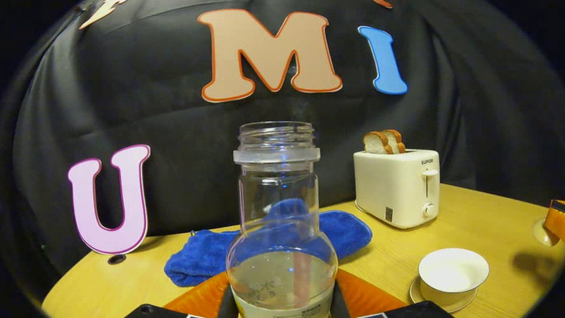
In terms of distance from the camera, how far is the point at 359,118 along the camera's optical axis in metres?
0.563

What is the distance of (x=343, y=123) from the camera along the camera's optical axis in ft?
1.808

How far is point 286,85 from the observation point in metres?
0.479

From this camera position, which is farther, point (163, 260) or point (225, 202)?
point (225, 202)

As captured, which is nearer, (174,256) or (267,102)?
(174,256)

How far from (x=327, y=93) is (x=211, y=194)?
1.422 ft

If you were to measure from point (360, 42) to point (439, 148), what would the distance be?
545mm

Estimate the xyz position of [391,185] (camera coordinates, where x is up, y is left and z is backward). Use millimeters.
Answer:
(-58, -224, -372)

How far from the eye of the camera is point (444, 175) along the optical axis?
26.67 inches

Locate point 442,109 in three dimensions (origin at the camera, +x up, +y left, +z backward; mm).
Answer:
(254, -646, -617)

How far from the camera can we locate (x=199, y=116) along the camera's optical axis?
45.1 centimetres

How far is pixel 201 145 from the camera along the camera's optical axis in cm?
46.8

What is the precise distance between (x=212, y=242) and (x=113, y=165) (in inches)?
14.60

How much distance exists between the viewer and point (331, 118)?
538 mm

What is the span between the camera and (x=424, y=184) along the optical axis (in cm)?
33.6

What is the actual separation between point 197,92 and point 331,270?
0.485 m

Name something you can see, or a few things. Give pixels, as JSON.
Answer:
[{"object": "desk", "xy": [487, 220]}, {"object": "water bottle", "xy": [280, 252]}, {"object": "white saucer", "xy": [442, 300]}]

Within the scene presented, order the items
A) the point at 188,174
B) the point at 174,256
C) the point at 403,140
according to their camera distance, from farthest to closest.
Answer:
the point at 403,140
the point at 188,174
the point at 174,256
